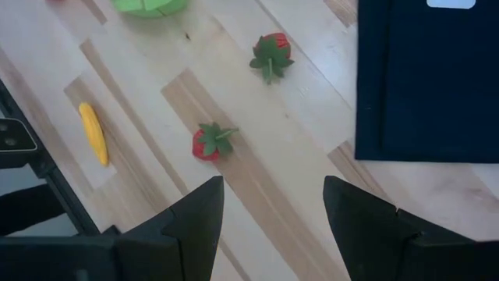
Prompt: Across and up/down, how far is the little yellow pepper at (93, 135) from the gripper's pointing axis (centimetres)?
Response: You'd move 17 cm left and 3 cm down.

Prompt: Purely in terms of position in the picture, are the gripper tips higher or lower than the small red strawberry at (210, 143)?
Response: In the picture, the gripper tips appear lower than the small red strawberry at (210, 143).

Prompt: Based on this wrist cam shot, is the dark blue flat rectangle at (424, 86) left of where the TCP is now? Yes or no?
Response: No.

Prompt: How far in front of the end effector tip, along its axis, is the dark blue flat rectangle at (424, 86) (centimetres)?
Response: It's 12 cm.

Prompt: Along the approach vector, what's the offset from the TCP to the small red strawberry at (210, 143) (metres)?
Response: About 0.11 m.

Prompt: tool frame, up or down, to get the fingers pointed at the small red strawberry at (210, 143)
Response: Shift down.

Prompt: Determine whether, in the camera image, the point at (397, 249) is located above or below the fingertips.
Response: The point at (397, 249) appears below the fingertips in the camera image.

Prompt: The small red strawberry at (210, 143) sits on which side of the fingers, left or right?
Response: Left, I think.

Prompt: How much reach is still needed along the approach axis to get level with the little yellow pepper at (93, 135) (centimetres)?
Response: Close to 15 cm.

